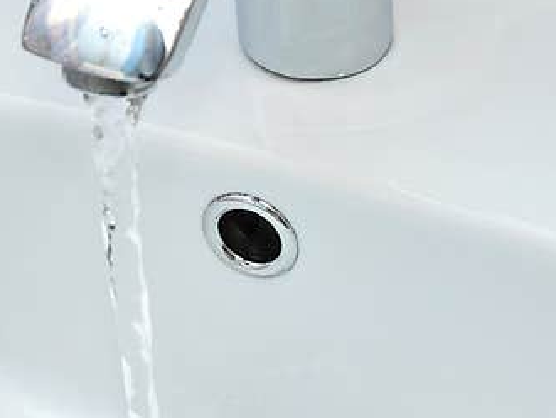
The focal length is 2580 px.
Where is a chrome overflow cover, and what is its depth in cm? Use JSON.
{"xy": [250, 235], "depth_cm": 77.6}
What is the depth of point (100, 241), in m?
0.796
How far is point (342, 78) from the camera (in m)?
0.782
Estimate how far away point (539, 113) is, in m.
0.770
